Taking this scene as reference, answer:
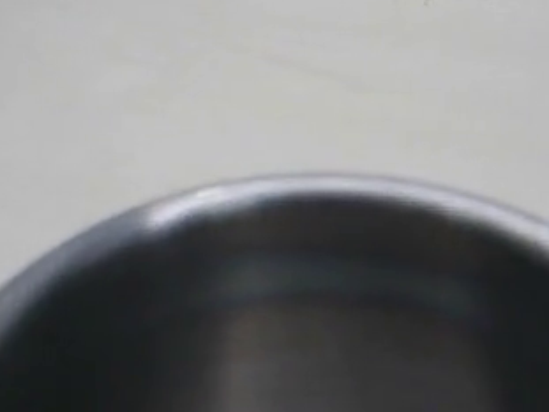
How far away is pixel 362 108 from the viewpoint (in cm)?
27.9

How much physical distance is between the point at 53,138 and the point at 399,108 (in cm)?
11.0

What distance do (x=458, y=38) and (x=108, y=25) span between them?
0.14 m

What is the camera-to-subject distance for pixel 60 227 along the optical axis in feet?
0.79

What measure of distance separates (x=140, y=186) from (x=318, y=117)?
0.204 feet

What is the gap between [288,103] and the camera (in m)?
0.29

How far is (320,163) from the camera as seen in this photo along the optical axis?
10.14 inches

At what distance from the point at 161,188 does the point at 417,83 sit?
96mm

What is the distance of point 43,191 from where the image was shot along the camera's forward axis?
255 millimetres

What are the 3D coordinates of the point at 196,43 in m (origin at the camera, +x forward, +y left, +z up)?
(0.325, 0.029, 0.061)

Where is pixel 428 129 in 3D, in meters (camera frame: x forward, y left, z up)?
(0.268, -0.047, 0.023)

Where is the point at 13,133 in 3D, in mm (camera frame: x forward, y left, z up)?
(281, 84, 23)

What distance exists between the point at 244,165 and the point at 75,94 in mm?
77

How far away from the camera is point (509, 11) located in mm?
328

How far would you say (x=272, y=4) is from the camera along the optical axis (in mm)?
348

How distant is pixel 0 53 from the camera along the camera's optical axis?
1.074 feet

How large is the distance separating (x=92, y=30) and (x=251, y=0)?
0.211 feet

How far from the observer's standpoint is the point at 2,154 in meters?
0.27
